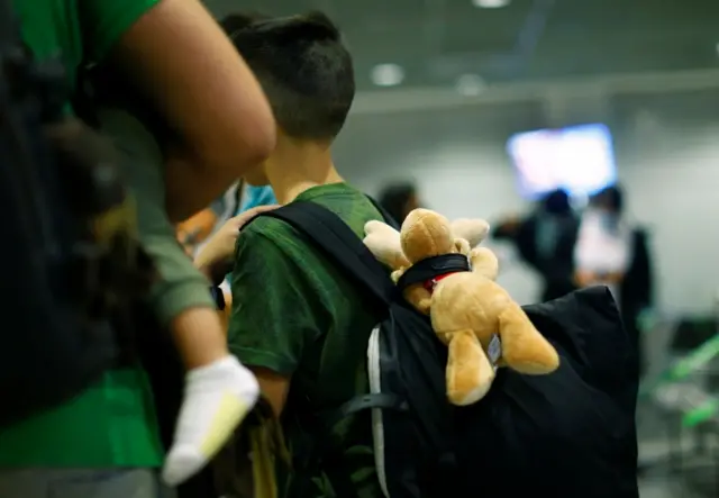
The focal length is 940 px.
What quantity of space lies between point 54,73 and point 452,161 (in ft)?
27.4

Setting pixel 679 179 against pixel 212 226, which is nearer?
pixel 212 226

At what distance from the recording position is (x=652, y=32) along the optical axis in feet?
21.6

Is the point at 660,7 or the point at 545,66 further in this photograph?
the point at 545,66

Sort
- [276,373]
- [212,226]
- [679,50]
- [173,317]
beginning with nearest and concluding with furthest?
[173,317], [276,373], [212,226], [679,50]

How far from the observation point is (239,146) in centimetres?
85

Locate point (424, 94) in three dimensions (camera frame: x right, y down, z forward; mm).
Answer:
(595, -1417, 8648)

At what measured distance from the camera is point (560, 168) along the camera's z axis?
8.40 m

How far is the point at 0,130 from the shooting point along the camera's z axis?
0.59m

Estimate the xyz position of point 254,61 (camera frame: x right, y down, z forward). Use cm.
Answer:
(-16, -29, 143)

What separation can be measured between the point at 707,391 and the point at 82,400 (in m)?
5.19

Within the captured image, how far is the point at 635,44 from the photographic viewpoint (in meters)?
7.04

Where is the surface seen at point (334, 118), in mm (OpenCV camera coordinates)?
(-39, -202, 1455)

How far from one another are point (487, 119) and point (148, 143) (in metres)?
8.17

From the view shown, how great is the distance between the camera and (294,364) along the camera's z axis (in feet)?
3.86

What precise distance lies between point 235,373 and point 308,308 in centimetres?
44

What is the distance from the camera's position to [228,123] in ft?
2.73

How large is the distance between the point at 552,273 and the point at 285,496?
144 inches

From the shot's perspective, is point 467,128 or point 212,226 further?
point 467,128

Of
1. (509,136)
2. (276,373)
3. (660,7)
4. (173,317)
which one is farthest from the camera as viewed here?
(509,136)

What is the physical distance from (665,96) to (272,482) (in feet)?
26.4

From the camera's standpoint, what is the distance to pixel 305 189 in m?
1.43

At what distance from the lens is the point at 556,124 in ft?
27.9
